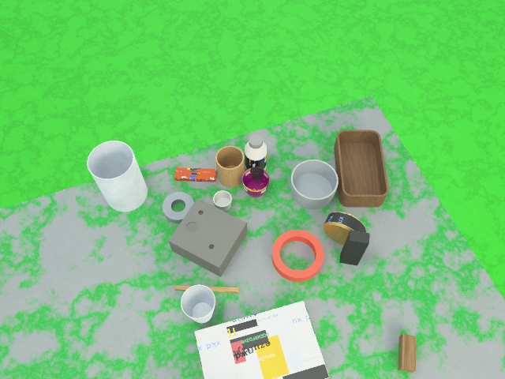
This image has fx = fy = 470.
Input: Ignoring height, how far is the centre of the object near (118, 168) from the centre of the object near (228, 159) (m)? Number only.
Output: 0.243
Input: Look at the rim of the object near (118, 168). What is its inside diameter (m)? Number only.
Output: 0.091
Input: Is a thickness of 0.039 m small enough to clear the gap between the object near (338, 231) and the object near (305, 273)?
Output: no
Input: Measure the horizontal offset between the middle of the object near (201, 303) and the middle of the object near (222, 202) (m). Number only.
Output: 0.247
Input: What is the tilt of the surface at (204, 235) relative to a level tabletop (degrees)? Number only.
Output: 0
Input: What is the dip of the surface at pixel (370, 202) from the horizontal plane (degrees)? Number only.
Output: 90
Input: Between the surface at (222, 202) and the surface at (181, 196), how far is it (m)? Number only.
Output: 0.093
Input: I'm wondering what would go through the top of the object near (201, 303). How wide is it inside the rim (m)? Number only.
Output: 0.062
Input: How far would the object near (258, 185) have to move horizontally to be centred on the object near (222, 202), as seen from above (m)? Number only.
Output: 0.083
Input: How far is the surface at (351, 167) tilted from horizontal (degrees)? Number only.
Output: 0
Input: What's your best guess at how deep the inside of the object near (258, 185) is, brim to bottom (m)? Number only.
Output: 0.044
